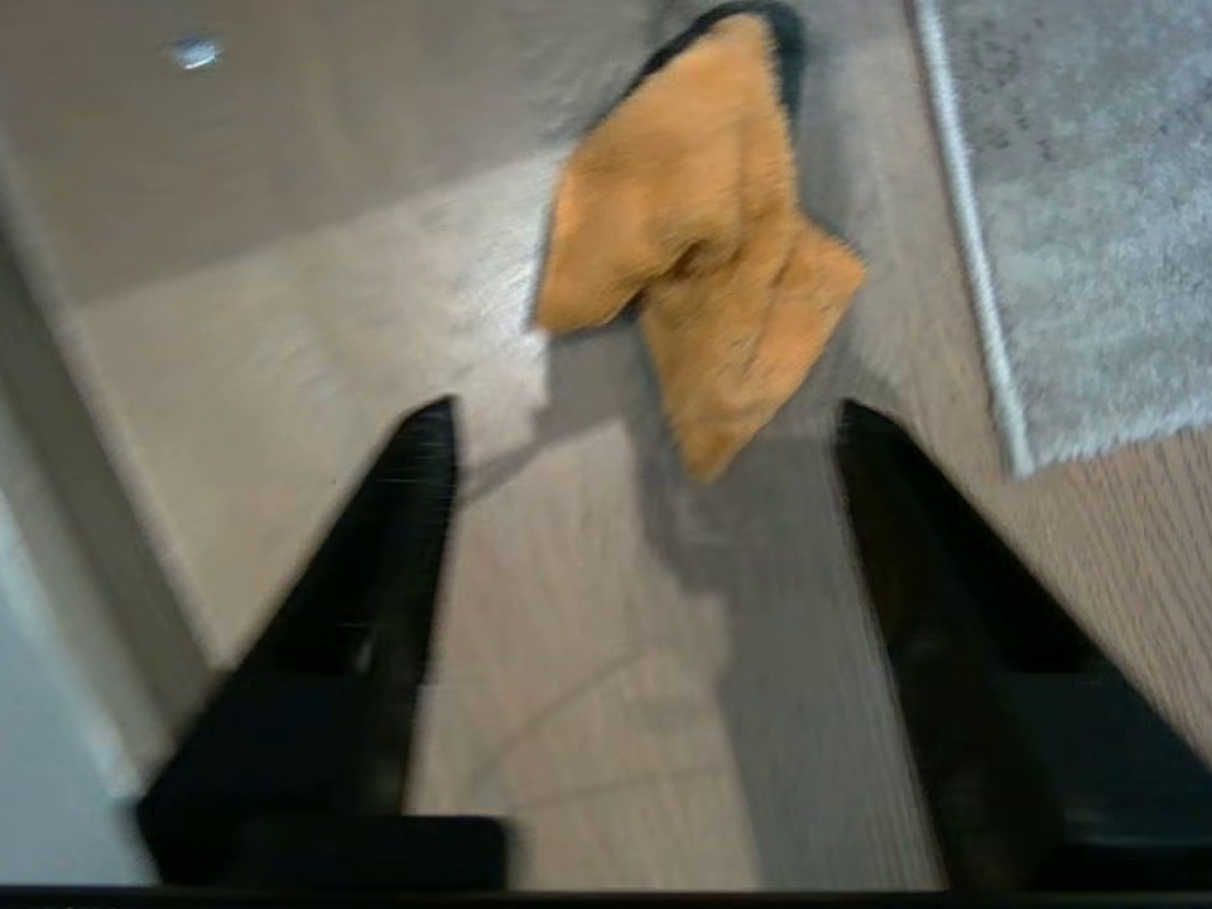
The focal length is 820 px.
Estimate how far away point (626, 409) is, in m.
0.373
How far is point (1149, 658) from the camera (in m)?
0.391
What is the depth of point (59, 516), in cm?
35.3
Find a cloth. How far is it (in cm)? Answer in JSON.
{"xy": [700, 254], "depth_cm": 31.0}
